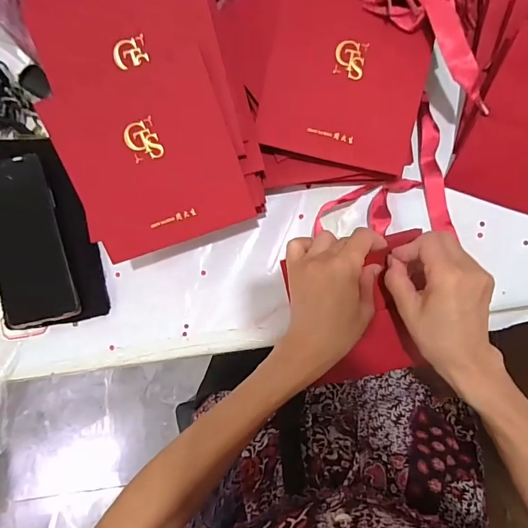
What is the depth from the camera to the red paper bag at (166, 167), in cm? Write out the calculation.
Edge pixels: (118, 71), (189, 241)
True size across the line of sight ≈ 15.7 cm
Size in the image = √((189 − 118)² + (241 − 71)²) = 184 px
Focal length ≈ 390 px
Distance = focal length × true size / size in the image = 390 × 15.7 / 184 = 33.3 cm
